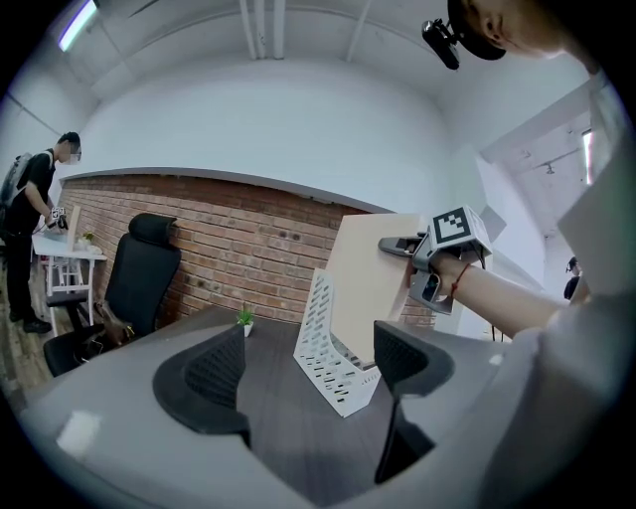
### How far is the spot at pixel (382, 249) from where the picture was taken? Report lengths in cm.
30.5 cm

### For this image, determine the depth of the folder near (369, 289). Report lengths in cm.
30.6 cm

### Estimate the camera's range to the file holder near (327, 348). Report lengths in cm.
33.6 cm

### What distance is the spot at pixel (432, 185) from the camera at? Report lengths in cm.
81.4 cm

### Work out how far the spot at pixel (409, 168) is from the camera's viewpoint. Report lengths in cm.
79.0 cm

